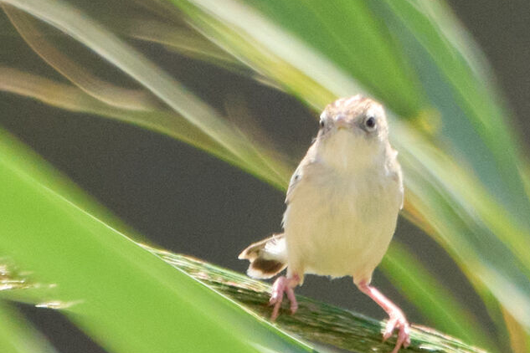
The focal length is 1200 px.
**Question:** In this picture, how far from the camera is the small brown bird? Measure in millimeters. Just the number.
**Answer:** 402

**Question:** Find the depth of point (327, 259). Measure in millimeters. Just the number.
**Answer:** 412

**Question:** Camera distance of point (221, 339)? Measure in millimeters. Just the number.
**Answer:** 212

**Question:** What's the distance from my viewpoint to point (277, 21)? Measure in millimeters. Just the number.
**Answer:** 289

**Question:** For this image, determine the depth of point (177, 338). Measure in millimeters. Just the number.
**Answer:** 211

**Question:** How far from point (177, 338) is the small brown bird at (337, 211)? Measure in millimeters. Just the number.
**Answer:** 194

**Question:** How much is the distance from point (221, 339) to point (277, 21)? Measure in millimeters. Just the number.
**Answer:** 103

